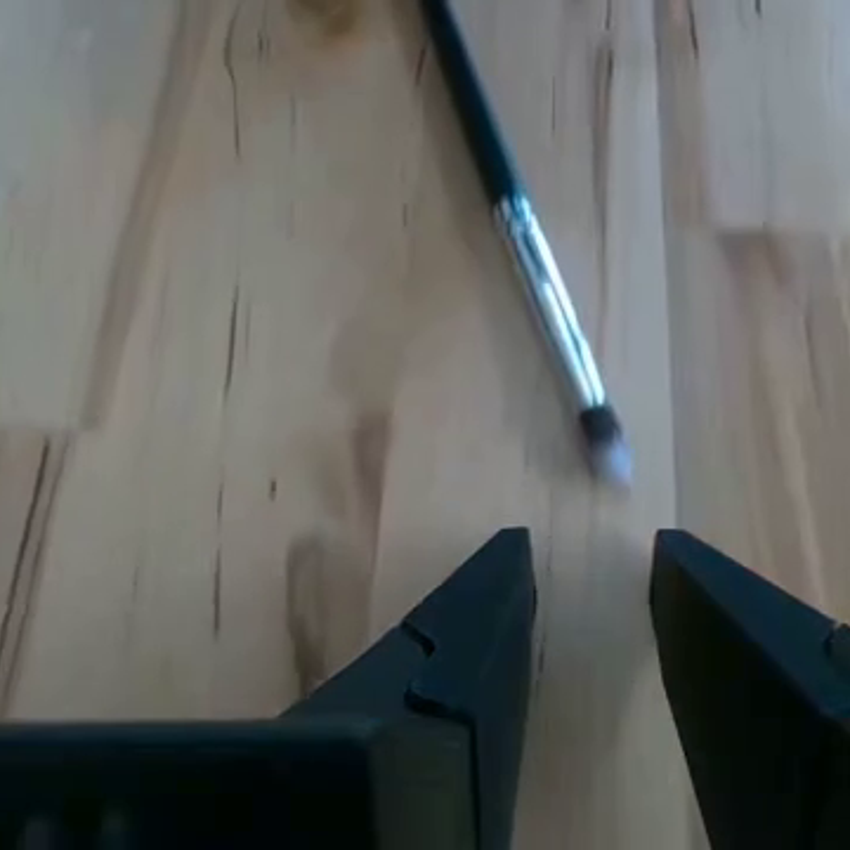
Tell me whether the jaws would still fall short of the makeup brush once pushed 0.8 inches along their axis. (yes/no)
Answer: no
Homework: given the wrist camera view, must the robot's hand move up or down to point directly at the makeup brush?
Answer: Needs to go up.
